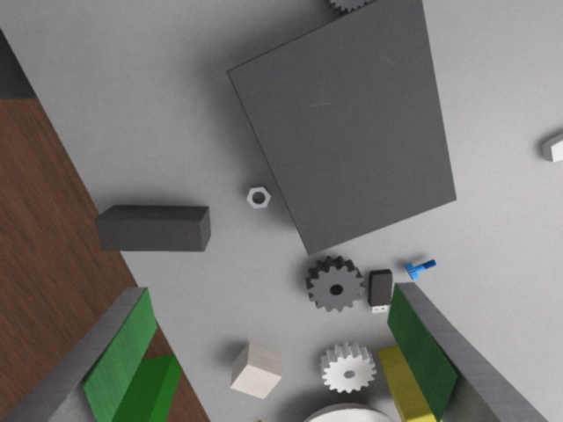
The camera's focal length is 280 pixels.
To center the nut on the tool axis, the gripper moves 12 millimeters left and 4 millimeters up.
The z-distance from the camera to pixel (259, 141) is 162 millimeters.
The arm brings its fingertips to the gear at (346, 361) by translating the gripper 70 millimeters right, 161 millimeters down and 99 millimeters forward.
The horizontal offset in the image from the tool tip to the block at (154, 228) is 82 millimeters left.
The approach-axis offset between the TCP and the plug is 106 millimeters.
